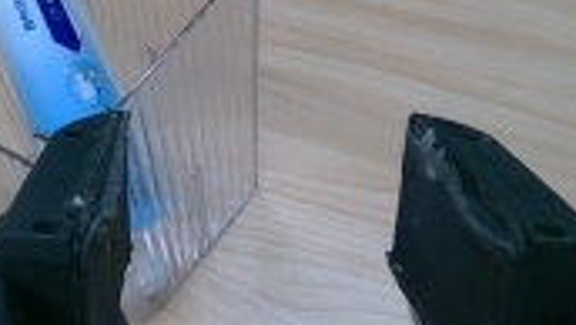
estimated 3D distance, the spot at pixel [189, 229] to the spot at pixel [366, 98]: 11.5 cm.
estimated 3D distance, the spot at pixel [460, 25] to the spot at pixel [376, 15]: 4.0 cm.
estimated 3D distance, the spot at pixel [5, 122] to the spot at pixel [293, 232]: 12.8 cm.
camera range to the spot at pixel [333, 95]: 33.5 cm.
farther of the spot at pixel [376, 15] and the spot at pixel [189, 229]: The spot at pixel [376, 15].
